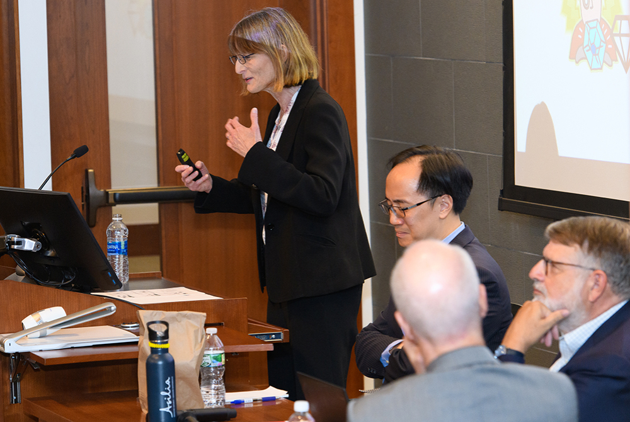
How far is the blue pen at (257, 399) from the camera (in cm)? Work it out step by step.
Opposite edges: (226, 403), (288, 396)
Real size across the view: about 17.0 cm
Size in the image = sqrt((288 - 226)^2 + (403 - 396)^2) = 62 px
Focal length: about 2450 px
Depth = focal length * real size / size in the image = 2450 * 17.0 / 62 = 671.8 cm
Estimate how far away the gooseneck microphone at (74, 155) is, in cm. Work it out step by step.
Opposite edges: (38, 188), (88, 148)
Real size across the view: about 20.1 cm
Size in the image = sqrt((88 - 38)^2 + (188 - 148)^2) = 64 px
Depth = focal length * real size / size in the image = 2450 * 20.1 / 64 = 769.5 cm
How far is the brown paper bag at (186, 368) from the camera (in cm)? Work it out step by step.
Opposite edges: (177, 311), (177, 409)
Real size across the view: about 26.1 cm
Size in the image = 409 - 311 = 98 px
Depth = focal length * real size / size in the image = 2450 * 26.1 / 98 = 652.5 cm
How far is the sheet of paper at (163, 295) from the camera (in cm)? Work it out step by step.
Opposite edges: (91, 293), (220, 298)
Real size across the view: about 38.3 cm
Size in the image = sqrt((220 - 91)^2 + (298 - 293)^2) = 129 px
Depth = focal length * real size / size in the image = 2450 * 38.3 / 129 = 727.4 cm
